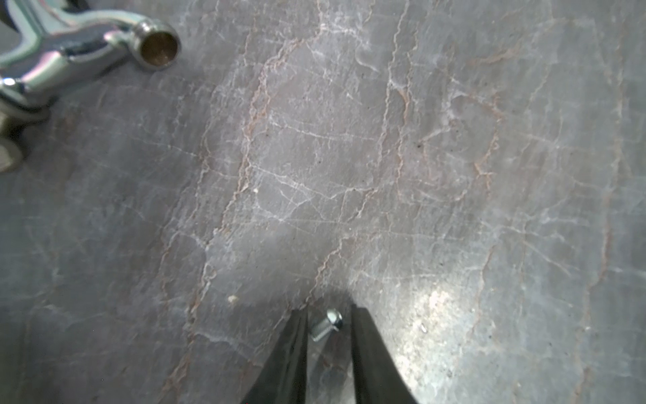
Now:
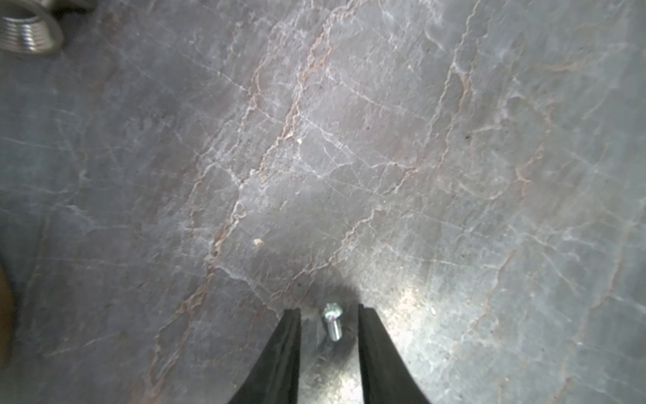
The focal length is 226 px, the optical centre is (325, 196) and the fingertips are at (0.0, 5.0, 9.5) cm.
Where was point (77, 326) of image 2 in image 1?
out of view
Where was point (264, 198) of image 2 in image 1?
[231, 253]
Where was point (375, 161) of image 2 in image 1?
[333, 192]
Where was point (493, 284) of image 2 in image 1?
[479, 286]
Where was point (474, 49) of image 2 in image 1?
[407, 63]
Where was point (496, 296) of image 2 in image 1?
[486, 298]
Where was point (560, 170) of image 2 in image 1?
[520, 154]
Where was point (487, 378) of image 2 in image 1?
[497, 388]
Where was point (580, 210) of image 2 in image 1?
[552, 189]
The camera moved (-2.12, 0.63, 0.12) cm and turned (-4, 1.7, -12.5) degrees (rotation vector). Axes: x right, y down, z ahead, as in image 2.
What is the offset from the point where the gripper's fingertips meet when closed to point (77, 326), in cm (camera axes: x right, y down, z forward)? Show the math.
Same point in image 1: out of view, so can't triangulate
Depth by eye: about 8.9 cm
Right of the camera: about -9.9 cm
Down from the camera: about 4.8 cm
Offset = (right, down, depth) - fingertips = (-9.9, 4.8, 8.9) - (0.0, 5.0, 9.5) = (-9.9, -0.2, -0.6) cm
Between the fingers? no
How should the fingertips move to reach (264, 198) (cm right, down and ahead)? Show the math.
Same point in image 1: (231, 253)
Lens distortion: small
Without the rotation = (231, 253) rotated by (4, -1.7, 12.5) degrees = (216, 215)
Shift in x = 216 - 264 = -48 px
Pixels from centre = 216 - 325 = -109 px
Depth = (focal length * move right - pixels from centre * move ahead) / shift = (226 * (-2.12) - (-109) * 0.12) / (-48) = (-479.12 - (-13.08)) / (-48) = -466.04 / (-48) = 9.7 cm
Right of the camera = (x - centre x) * depth / focal length = (264 - 325) * 9.7 / 226 = -2.6 cm
Down from the camera = (y - centre y) * depth / focal length = (198 - 196) * 9.7 / 226 = 0.1 cm
Offset = (right, down, depth) - fingertips = (-2.6, 0.1, 9.7) - (0.0, 5.0, 9.5) = (-2.6, -4.9, 0.2) cm
Between the fingers? no
